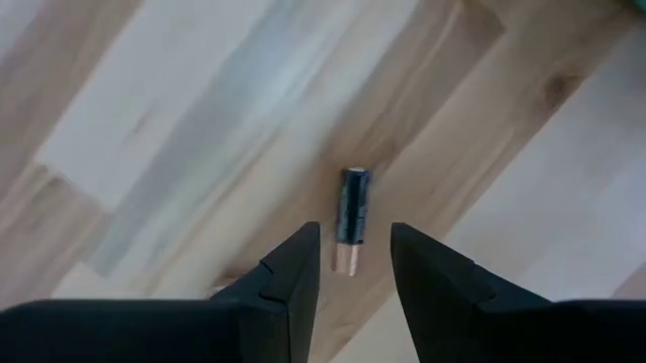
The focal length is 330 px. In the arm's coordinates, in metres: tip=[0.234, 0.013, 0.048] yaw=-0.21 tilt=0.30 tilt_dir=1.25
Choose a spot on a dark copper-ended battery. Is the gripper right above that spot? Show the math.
Dark copper-ended battery: pixel (353, 198)
Spot straight below the gripper: (345, 221)
Error right in the image ≈ 0.004 m
Error up in the image ≈ 0.010 m
Image right, in the arm's axes = (cos(yaw), sin(yaw)) = (cos(-0.21), sin(-0.21)) = (0.978, -0.208)
Image up, in the arm's axes = (-sin(yaw), cos(yaw)) = (0.208, 0.978)
Move = error right · image right + error up · image up = 0.004 · (0.978, -0.208) + 0.010 · (0.208, 0.978) = (0.006, 0.009) m
Goal = tip + move = (0.234, 0.013) + (0.006, 0.009) = (0.240, 0.022) m
Distance to move = √(0.006² + 0.009²) = 0.011 m
Lined up (within 0.02 m)? 0.011 < 0.02, so yes
